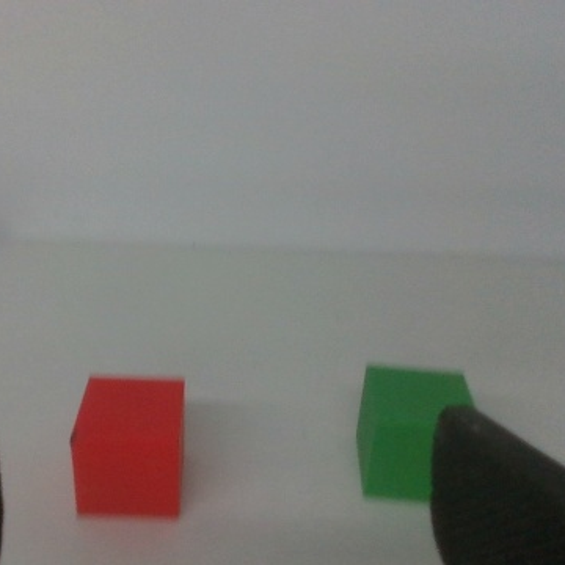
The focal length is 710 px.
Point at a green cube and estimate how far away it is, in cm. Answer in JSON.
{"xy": [411, 432], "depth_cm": 36.5}
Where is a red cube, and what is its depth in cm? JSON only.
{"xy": [127, 448], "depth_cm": 34.6}
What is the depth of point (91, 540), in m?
0.35
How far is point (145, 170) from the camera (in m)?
0.64
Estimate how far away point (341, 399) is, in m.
0.46
